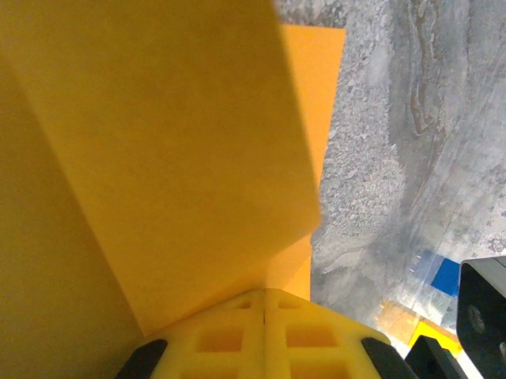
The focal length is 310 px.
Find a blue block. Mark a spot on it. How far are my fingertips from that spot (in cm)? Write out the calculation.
Where the fingertips would meet: pixel (261, 306), depth ≈ 9.3 cm
Blue block: pixel (445, 280), depth ≈ 29.9 cm
Forward = object depth − fingertip depth = 29.9 − 9.3 = 20.6 cm
Right of the fingertips ≈ 18.3 cm
Down from the fingertips ≈ 5.4 cm
Distance = √(forward² + right² + down²) = √(20.6² + 18.3² + 5.4²) = 28.1 cm
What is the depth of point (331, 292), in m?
0.13
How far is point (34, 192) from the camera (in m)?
0.04
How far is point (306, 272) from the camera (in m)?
0.11
